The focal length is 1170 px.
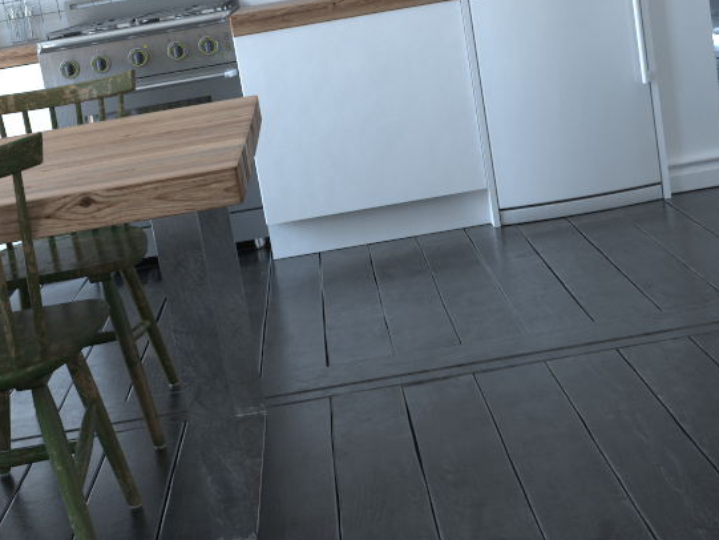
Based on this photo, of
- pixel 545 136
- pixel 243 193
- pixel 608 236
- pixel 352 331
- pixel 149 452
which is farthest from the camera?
pixel 545 136

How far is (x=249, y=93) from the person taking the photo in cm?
396

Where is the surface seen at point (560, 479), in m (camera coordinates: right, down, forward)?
(0.37, 0.39, 2.25)

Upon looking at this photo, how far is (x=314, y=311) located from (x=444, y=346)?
59 cm

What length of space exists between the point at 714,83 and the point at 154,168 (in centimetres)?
269

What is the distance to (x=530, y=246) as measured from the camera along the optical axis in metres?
3.81

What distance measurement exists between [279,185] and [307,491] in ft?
6.04

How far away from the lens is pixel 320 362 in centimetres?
307

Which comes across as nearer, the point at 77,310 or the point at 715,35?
the point at 77,310

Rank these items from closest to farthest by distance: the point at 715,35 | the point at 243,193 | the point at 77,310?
the point at 243,193, the point at 77,310, the point at 715,35

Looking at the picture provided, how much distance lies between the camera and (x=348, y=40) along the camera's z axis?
3.93m

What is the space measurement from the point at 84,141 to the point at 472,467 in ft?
3.52

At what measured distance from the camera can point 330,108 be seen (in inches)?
157

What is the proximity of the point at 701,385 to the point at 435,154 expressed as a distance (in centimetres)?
169

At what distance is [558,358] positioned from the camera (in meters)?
2.83

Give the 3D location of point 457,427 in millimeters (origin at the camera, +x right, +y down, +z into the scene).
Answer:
(208, 332, 2544)

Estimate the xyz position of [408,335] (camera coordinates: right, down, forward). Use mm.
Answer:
(131, 173, 3163)

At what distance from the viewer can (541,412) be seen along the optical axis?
2547mm

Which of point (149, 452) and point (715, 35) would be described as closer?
point (149, 452)

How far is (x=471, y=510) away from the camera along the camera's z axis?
7.18 feet

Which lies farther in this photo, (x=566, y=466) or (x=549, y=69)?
(x=549, y=69)

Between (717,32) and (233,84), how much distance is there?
5154mm

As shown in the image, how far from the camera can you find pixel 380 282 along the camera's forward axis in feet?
12.0
